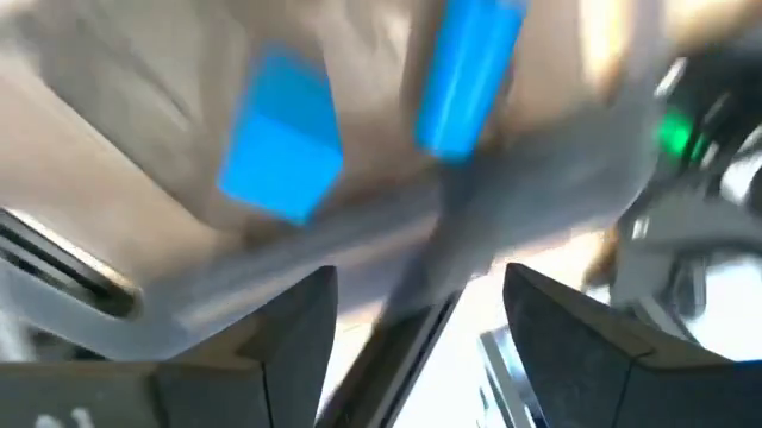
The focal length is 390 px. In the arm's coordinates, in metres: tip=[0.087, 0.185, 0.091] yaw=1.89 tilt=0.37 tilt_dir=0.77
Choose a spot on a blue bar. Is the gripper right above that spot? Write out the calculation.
Blue bar: pixel (467, 77)
Where the gripper would land: (372, 115)
Error right in the picture ≈ 0.039 m
Error up in the picture ≈ 0.024 m
Picture right, in the arm's axes = (cos(yaw), sin(yaw)) = (cos(1.89), sin(1.89)) = (-0.314, 0.949)
Picture up, in the arm's axes = (-sin(yaw), cos(yaw)) = (-0.949, -0.314)
Move = error right * picture right + error up * picture up = 0.039 * (-0.314, 0.949) + 0.024 * (-0.949, -0.314) = (-0.035, 0.029) m
Goal = tip + move = (0.087, 0.185) + (-0.035, 0.029) = (0.052, 0.214) m
Distance to move = sqrt((-0.035)^2 + 0.029^2) = 0.045 m
Lined up (within 0.02 m)? 0.045 >= 0.02, so no
